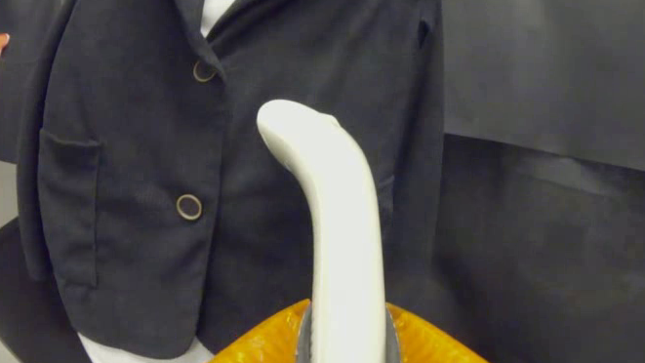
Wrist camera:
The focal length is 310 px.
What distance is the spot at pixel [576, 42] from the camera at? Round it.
Around 0.31 m
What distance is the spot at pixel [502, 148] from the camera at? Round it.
Around 0.46 m
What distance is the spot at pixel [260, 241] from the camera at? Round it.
Around 0.26 m
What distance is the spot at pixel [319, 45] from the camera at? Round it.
Around 0.24 m
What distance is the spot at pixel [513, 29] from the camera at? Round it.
Around 0.41 m
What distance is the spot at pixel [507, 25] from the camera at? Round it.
Around 0.42 m
